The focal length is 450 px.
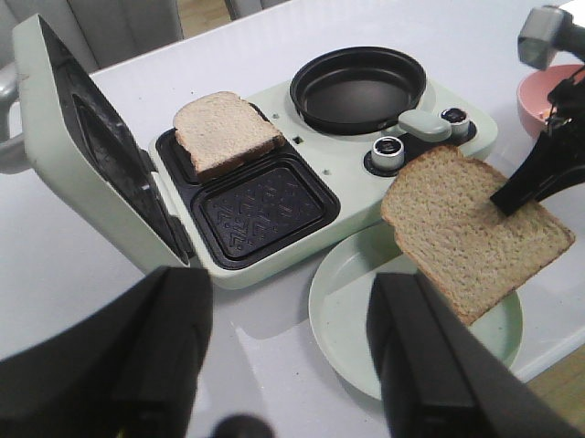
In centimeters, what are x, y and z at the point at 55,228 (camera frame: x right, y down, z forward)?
(-30.0, 3.8, 56.9)

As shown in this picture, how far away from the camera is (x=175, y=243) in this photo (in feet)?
1.279

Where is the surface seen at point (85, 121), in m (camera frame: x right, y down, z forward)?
(-0.157, -0.058, 0.342)

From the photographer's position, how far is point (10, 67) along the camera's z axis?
1.268 ft

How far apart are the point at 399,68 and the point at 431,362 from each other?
54.8cm

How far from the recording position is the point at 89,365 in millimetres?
69

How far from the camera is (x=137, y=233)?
1.048 ft

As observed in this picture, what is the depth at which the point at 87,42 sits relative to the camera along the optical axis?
1229 mm

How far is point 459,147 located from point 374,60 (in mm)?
194

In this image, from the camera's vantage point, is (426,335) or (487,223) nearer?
(426,335)

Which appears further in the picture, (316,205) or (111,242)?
(316,205)

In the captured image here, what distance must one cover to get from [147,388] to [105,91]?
0.794 metres

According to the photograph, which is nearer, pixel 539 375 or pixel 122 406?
pixel 122 406

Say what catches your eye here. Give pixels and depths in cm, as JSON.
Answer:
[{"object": "plate", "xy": [352, 310], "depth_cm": 42.0}]

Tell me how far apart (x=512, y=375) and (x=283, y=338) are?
35.9 centimetres

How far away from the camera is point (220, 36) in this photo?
0.853m

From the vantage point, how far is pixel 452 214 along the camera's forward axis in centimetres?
37.3

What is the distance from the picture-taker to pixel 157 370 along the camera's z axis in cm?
7.8
